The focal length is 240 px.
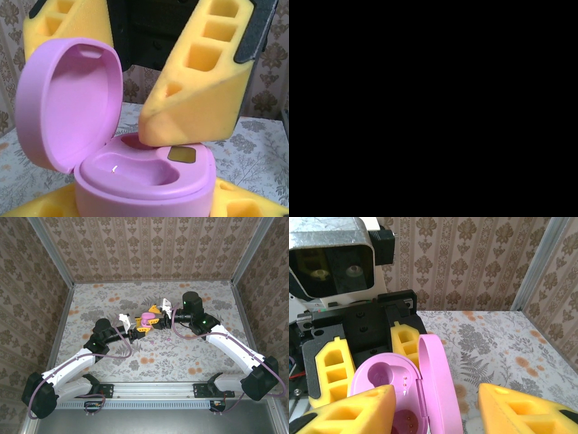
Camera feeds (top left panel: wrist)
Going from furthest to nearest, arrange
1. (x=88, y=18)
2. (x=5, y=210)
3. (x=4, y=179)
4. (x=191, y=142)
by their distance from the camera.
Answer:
(x=4, y=179) > (x=5, y=210) > (x=88, y=18) > (x=191, y=142)

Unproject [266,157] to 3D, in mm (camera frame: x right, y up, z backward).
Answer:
(263, -106, -519)

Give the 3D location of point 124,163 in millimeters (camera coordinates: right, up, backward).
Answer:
(-6, -16, -72)

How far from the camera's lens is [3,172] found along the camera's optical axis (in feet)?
1.701

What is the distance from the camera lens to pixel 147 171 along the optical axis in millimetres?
70

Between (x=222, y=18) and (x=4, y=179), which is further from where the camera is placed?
(x=4, y=179)

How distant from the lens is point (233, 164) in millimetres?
509

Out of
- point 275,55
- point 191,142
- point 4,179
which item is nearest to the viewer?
point 191,142

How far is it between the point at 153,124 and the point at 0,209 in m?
0.478

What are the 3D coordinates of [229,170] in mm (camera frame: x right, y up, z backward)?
(174, -126, -493)

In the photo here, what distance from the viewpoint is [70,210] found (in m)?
0.066

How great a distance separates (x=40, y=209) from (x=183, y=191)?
4.1 centimetres

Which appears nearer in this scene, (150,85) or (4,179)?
(4,179)

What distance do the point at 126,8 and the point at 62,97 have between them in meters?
0.084

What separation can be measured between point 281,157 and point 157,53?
488mm

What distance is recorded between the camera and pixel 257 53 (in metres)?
0.073

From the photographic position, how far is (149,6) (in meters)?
0.131

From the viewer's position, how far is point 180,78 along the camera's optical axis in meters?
0.074

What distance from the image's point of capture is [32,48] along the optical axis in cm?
9.5

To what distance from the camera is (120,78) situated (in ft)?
0.328

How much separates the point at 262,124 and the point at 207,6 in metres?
0.624

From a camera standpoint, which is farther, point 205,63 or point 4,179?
point 4,179
